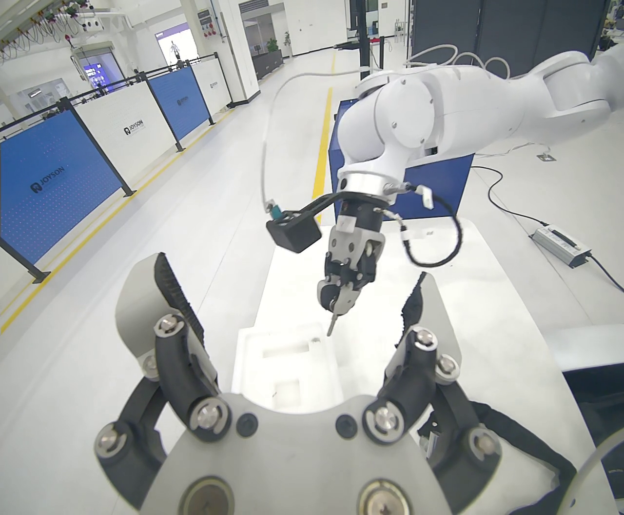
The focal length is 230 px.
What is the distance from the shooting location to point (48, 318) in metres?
1.601

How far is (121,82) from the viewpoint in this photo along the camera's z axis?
9.287 ft

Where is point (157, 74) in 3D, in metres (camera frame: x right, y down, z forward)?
(-2.231, -2.949, 3.477)

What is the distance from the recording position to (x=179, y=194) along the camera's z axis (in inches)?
104.72

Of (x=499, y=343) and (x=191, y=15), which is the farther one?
(x=191, y=15)

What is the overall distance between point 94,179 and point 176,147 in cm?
189.1

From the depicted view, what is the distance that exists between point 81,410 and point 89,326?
1.953ft

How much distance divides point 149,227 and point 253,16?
6.688 m

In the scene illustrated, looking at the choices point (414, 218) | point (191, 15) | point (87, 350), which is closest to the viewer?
point (414, 218)

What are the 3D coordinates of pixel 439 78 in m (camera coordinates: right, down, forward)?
(0.155, -0.201, 0.243)

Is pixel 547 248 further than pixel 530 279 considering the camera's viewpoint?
Yes

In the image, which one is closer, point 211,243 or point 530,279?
point 530,279

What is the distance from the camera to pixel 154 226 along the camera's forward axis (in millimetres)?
2256

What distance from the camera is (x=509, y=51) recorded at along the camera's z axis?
8.899 feet

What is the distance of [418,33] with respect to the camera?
2886 mm

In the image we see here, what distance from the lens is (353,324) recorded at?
0.524 m

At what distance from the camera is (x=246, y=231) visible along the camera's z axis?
189.2 cm

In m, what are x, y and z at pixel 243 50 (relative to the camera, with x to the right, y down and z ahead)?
(-1.301, -4.915, 5.184)

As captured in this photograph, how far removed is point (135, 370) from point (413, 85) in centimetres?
157.1

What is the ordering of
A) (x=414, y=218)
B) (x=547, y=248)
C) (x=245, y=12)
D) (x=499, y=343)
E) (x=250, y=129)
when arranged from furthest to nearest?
(x=245, y=12) > (x=250, y=129) > (x=547, y=248) > (x=414, y=218) > (x=499, y=343)

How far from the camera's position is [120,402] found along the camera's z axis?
1.082m

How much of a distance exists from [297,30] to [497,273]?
25.966 feet

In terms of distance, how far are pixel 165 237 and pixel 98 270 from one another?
0.610m
